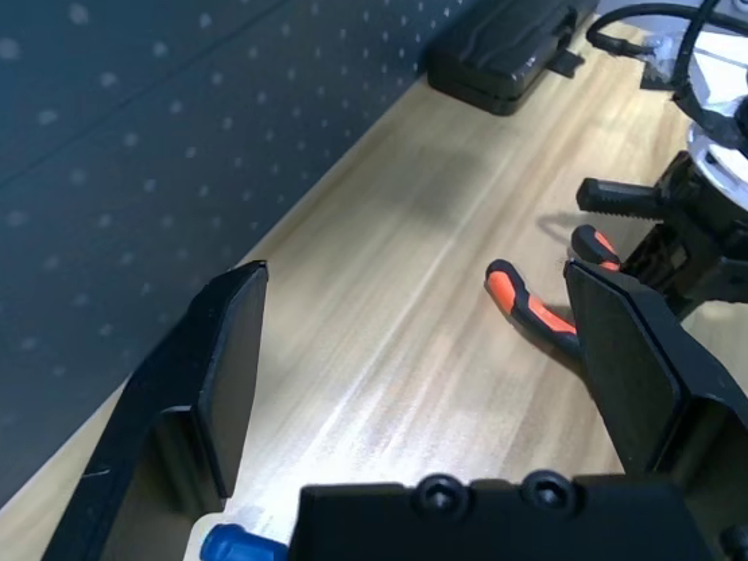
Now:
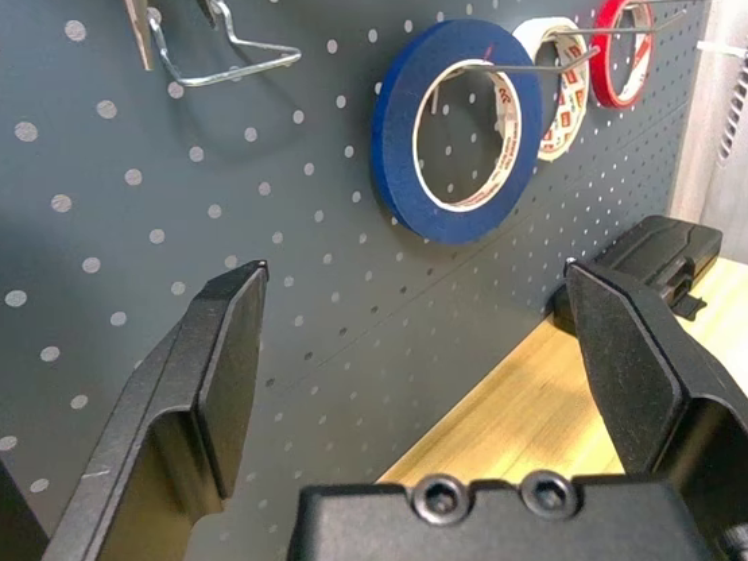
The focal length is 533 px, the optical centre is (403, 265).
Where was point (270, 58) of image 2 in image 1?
out of view
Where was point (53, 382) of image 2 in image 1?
out of view
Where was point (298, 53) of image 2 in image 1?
out of view
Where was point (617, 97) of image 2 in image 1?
out of view
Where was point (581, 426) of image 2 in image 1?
[462, 187]
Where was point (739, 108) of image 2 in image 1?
out of view
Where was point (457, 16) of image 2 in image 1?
out of view
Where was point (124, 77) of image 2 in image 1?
out of view
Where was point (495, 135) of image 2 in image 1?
out of view
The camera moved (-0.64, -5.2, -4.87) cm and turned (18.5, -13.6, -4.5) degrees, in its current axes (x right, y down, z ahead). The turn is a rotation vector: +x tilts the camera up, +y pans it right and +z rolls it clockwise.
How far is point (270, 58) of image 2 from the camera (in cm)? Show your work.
Same point in image 1: out of view, so can't triangulate
Depth by eye: about 21.1 cm
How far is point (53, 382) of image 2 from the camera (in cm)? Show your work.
Same point in image 1: out of view, so can't triangulate
Depth by eye: about 18.7 cm
